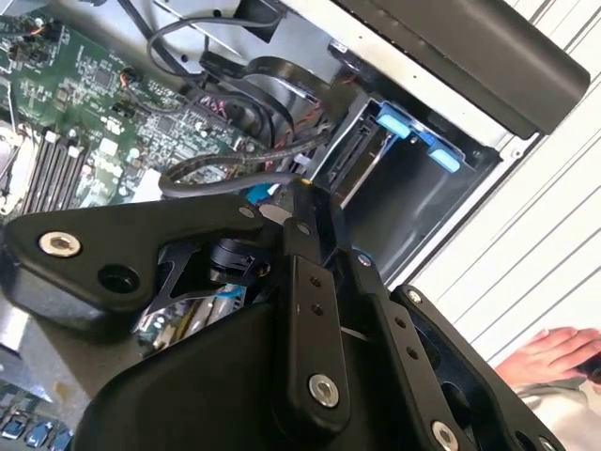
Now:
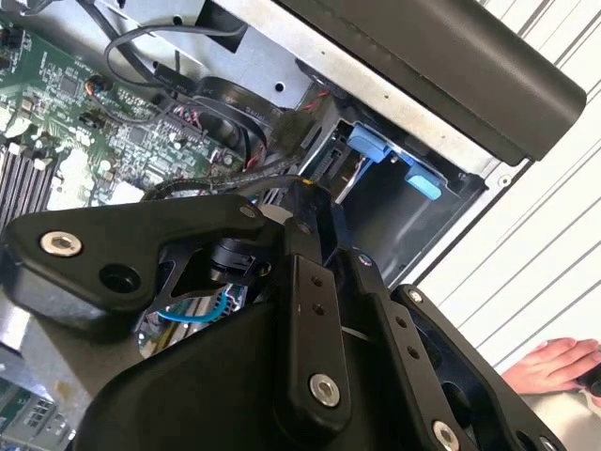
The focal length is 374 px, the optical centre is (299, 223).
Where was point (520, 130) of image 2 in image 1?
[532, 106]
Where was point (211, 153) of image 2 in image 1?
[235, 141]
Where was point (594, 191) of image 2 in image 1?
[595, 178]
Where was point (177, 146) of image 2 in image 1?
[204, 134]
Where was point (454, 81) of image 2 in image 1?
[474, 62]
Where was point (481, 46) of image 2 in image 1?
[498, 32]
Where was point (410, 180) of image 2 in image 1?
[432, 154]
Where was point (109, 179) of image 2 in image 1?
[137, 167]
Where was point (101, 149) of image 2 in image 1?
[131, 138]
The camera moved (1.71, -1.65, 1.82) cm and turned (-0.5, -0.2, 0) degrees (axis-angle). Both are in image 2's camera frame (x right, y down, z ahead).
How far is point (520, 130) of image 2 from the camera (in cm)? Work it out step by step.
Match in image 1: (532, 106)
Lens distortion: small
With the camera's turn undone = (532, 106) rotated by (0.5, 0.2, 0) degrees = (534, 102)
Shift in y = 102 - 130 = -28 px
Pixels from centre = 102 - 223 = -121 px
Depth = (focal length * move down - pixels from centre * move ahead) / shift = (374 * (-1.65) - (-121) * 1.82) / (-28) = (-617.1 - (-220.22)) / (-28) = -396.88 / (-28) = 14.2 cm
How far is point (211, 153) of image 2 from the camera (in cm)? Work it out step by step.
Match in image 1: (235, 141)
Lens distortion: small
With the camera's turn undone = (235, 141) rotated by (0.5, 0.2, 0) degrees = (236, 138)
Shift in x = 236 - 211 = 25 px
Pixels from centre = 236 - 299 = -63 px
Depth = (focal length * move right - pixels from centre * move ahead) / shift = (374 * 1.71 - (-63) * 1.82) / 25 = (639.54 - (-114.66)) / 25 = 754.2 / 25 = 30.2 cm
